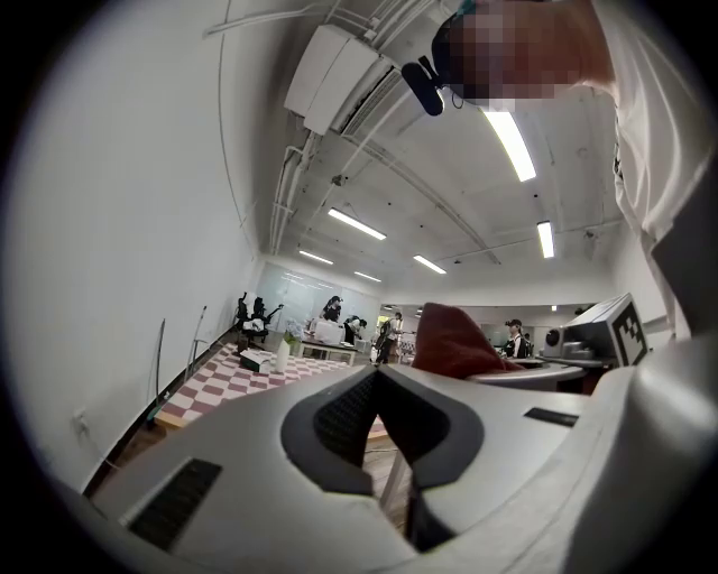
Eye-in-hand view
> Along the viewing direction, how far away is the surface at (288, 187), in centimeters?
Roughly 208.6 centimeters.
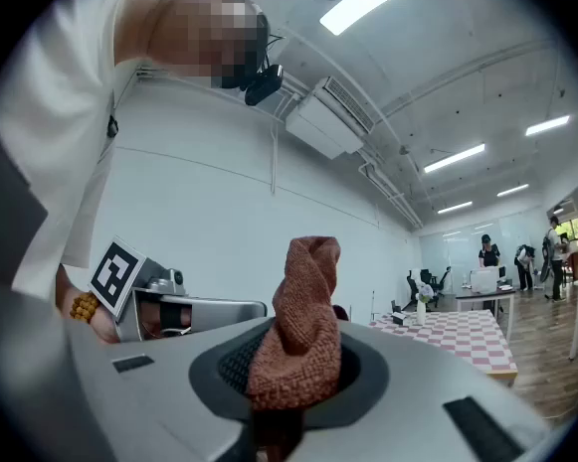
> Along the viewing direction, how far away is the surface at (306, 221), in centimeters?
Roughly 164.5 centimeters.
